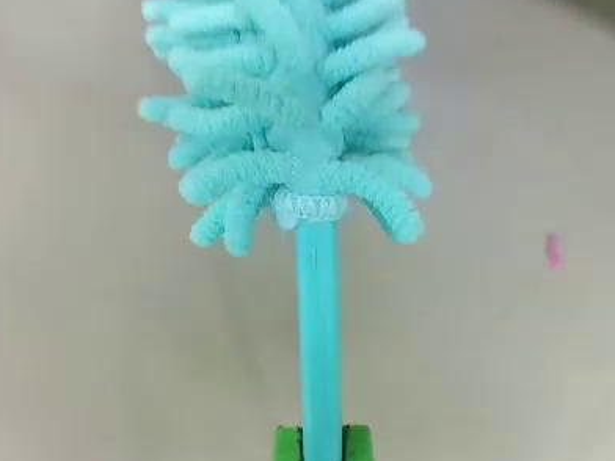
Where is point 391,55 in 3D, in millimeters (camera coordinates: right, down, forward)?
(17, -37, 114)

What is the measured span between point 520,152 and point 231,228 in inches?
8.49

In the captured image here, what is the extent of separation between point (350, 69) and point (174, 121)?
4.0 centimetres

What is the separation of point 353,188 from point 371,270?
0.180 metres

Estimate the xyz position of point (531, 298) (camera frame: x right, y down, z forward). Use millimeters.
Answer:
(126, 36, 300)

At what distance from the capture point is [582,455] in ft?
1.039

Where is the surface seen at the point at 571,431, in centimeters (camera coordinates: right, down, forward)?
(16.8, 12.2, 31.4)

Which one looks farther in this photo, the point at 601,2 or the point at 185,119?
the point at 601,2

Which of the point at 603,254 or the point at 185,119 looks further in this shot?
the point at 603,254

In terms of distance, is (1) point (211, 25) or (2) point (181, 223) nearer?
(1) point (211, 25)

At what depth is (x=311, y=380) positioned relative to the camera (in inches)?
4.76

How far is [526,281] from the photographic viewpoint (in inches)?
11.73

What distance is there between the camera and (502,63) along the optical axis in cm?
28.0

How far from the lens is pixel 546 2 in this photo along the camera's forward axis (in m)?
0.276

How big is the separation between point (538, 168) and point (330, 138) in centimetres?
21.2

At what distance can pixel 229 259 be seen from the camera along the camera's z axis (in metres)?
0.289

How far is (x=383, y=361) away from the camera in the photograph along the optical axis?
301 millimetres

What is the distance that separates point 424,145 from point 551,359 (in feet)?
0.479

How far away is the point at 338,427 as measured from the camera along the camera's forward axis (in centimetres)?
12.1

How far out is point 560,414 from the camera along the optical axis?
12.26 inches

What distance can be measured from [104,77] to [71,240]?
3.45 inches
